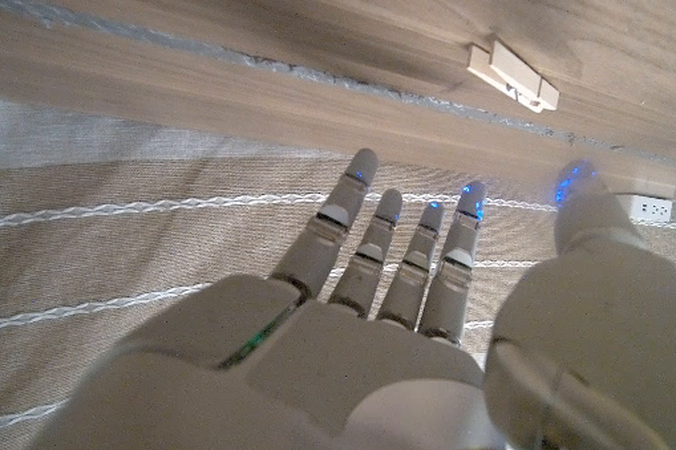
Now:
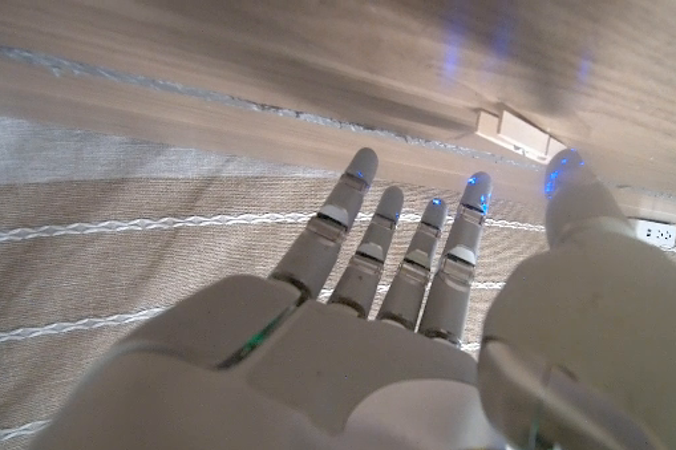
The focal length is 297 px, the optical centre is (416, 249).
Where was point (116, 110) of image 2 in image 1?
[108, 79]
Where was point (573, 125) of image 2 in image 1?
[564, 61]
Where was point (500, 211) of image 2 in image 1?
[496, 190]
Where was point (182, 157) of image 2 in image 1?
[176, 139]
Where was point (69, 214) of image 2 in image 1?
[65, 198]
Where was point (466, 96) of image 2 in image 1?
[457, 26]
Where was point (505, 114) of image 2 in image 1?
[496, 46]
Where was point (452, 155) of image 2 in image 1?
[446, 117]
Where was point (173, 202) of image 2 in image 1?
[168, 185]
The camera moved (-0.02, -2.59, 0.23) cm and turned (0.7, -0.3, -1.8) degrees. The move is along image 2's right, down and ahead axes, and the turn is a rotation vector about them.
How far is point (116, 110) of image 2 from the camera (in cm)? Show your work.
Match in image 1: (108, 79)
Lens distortion: small, but non-square pixels can throw off triangulation
Depth ≈ 22.4 cm
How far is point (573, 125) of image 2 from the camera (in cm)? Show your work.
Match in image 1: (564, 61)
Lens distortion: small, but non-square pixels can throw off triangulation
Depth ≈ 14.5 cm
